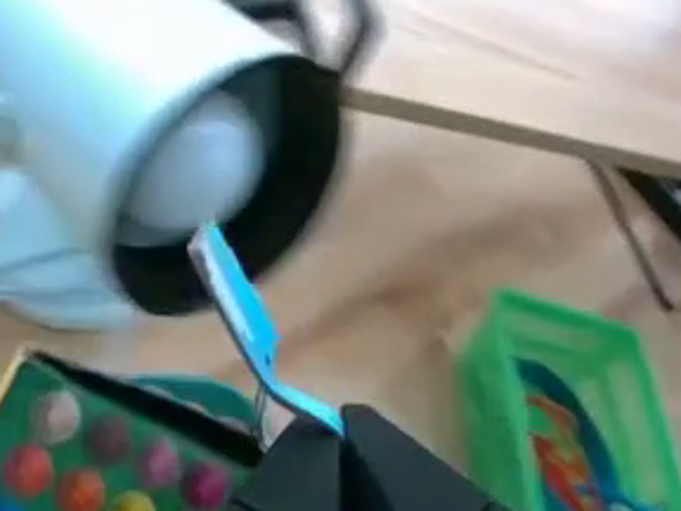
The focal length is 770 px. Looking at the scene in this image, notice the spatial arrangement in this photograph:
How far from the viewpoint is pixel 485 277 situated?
541 millimetres

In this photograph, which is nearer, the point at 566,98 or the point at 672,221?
the point at 566,98

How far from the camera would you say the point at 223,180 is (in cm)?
27.5

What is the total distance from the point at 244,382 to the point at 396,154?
0.24 meters

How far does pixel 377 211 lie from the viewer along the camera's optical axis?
0.53 metres

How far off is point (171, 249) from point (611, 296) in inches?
15.71

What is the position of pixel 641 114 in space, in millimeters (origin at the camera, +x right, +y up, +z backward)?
(171, 80, -459)

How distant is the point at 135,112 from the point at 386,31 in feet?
0.57

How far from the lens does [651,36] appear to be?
0.54m

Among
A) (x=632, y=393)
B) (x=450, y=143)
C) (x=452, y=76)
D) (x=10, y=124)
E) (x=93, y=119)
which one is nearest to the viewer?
(x=93, y=119)

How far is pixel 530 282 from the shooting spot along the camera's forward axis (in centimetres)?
56.4

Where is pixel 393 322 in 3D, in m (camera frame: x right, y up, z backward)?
(0.031, -0.042, -0.472)

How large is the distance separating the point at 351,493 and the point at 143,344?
0.31 meters

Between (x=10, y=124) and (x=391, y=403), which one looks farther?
(x=391, y=403)

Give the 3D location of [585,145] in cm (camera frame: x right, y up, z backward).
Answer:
(12.5, 5.6, -41.1)

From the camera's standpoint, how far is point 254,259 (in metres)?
0.32

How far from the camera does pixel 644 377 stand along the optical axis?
0.47 metres

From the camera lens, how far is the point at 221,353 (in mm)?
395

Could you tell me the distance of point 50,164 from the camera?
25.5 centimetres

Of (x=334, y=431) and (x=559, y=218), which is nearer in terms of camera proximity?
(x=334, y=431)

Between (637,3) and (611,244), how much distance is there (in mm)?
188

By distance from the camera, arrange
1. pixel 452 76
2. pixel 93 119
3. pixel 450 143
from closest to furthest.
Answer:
pixel 93 119 → pixel 452 76 → pixel 450 143

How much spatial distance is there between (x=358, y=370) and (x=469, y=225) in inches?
6.98
